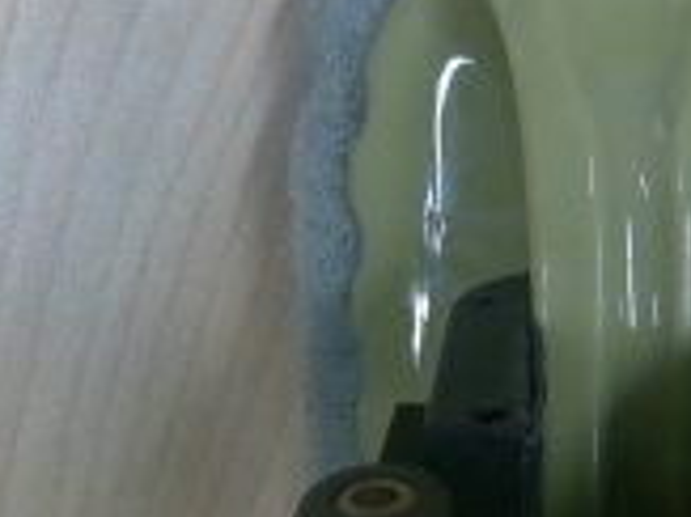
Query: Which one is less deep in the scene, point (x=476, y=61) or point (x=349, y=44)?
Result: point (x=476, y=61)
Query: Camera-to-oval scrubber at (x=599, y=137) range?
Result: 9.1 cm
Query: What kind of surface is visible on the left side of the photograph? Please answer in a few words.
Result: Pale, wood-grained surface
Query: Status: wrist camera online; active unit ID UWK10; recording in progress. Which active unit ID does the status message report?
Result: The active unit ID is UWK10.
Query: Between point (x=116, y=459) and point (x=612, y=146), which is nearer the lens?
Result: point (x=612, y=146)
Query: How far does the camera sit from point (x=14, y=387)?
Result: 15.8 cm
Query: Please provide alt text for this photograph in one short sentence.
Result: A close-up shows a glossy yellow-green object with a rough grey-blue edge beside black gripper parts on a light wood-grained surface.
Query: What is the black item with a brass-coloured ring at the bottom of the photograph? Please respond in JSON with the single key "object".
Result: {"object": "part of the robot gripper"}
